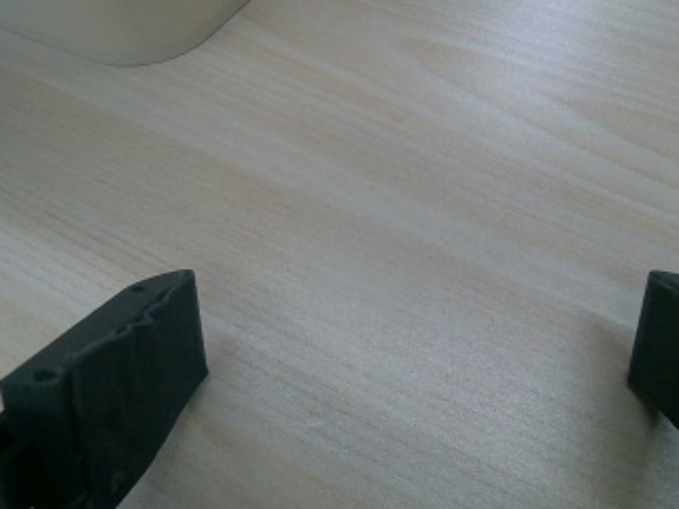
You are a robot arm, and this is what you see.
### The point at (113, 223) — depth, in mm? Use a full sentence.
The camera is separated from the point at (113, 223) by 152 mm.

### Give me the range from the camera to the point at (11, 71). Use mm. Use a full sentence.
Judging by eye, the point at (11, 71) is 186 mm from the camera.

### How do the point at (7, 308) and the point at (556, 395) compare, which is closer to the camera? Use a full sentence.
Looking at the point at (7, 308) and the point at (556, 395), the camera sits closer to the point at (556, 395).

